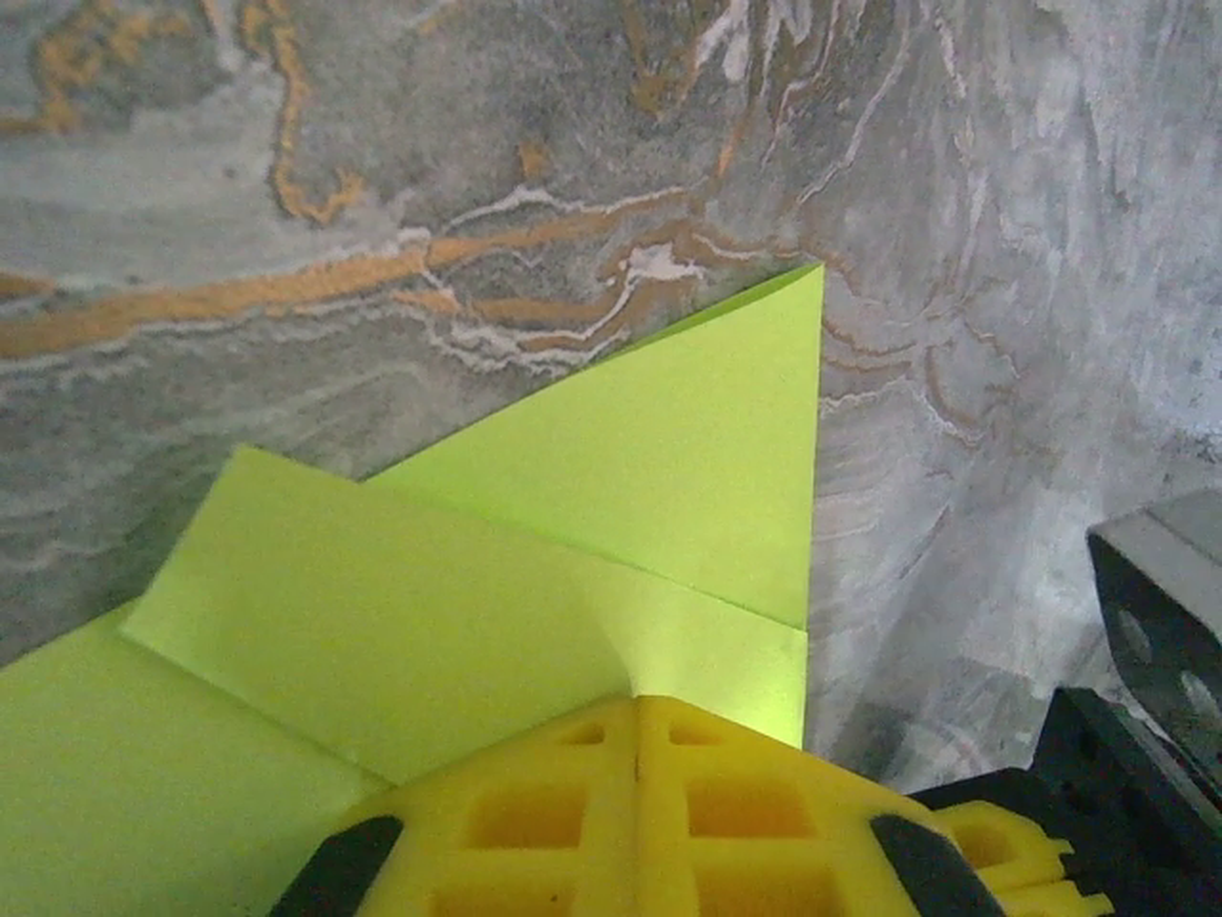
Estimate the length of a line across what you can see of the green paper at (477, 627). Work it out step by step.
Physical span ~ 2.4 cm
Edges: (435, 767), (509, 527)
Apparent span = sqrt((509 - 435)**2 + (767 - 527)**2) = 251 px
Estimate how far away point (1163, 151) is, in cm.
22.7
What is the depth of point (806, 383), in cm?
9.7
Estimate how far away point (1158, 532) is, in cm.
13.1
